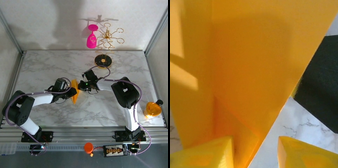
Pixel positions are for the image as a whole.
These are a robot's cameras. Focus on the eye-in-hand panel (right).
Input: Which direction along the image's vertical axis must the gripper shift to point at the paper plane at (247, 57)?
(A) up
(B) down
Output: A
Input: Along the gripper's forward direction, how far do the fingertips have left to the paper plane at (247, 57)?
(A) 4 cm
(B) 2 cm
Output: B
